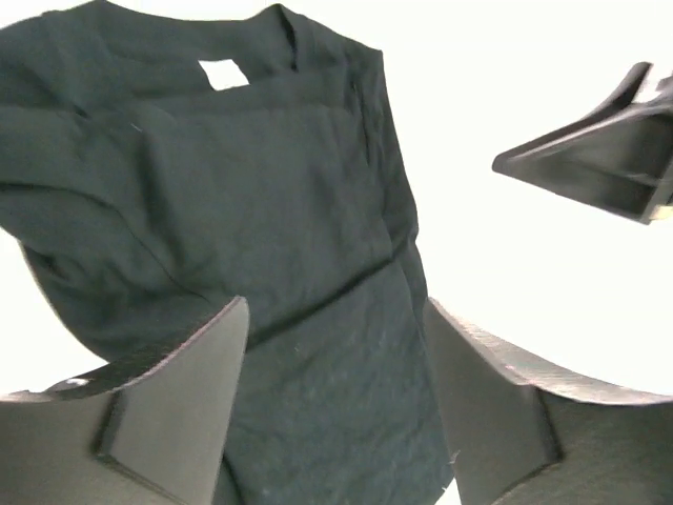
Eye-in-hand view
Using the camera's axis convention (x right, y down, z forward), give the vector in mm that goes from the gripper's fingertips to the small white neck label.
(-65, -136, 130)
